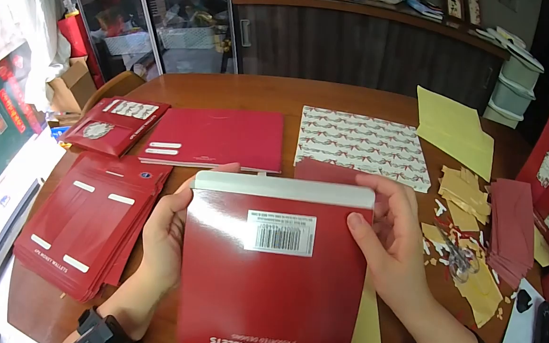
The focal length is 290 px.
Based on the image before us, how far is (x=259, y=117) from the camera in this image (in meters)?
0.603

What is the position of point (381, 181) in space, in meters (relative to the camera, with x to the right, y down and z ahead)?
(0.108, 0.008, 0.278)

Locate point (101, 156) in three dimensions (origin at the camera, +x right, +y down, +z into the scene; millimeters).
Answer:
(-339, -35, 503)

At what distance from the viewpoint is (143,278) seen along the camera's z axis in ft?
0.856

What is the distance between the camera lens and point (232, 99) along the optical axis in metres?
0.664

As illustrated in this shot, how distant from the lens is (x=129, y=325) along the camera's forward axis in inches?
9.72

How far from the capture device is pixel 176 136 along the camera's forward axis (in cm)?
54.0

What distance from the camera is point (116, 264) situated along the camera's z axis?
351mm

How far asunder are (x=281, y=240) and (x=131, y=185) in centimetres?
30.2

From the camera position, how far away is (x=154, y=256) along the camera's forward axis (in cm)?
26.1

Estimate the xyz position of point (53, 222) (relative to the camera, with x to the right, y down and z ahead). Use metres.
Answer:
(-0.369, 0.083, 0.380)

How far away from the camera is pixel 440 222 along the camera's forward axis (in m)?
0.443

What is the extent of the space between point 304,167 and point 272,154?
73mm

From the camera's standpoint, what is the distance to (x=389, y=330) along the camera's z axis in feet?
1.053

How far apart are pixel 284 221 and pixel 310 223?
2.7 centimetres

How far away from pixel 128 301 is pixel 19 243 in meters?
0.302
